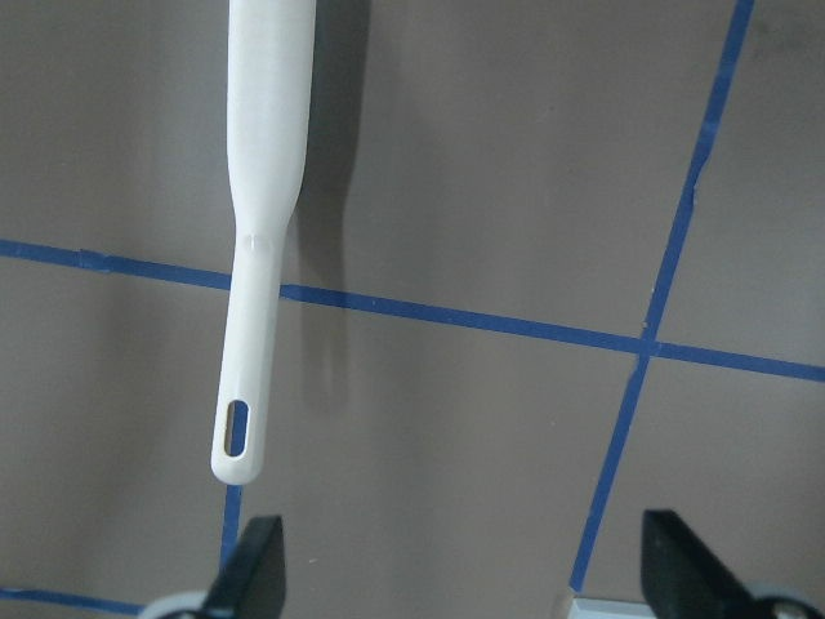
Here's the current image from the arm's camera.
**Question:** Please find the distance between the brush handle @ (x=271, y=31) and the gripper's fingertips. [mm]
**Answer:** 228 millimetres

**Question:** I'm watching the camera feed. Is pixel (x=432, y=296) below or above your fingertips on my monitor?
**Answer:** above

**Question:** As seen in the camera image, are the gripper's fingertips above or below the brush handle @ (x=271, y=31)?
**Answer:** below

